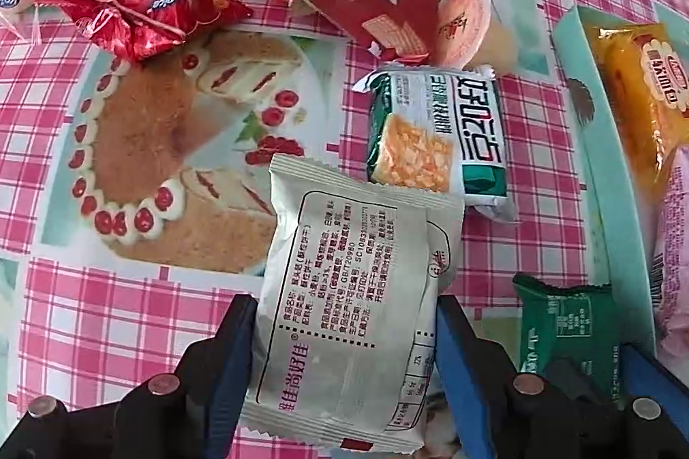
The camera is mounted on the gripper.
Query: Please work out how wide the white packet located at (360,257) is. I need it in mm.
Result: Approximately 49 mm.
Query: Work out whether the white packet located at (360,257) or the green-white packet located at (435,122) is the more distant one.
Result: The green-white packet.
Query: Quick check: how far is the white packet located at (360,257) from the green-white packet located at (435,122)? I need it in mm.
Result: Approximately 71 mm.
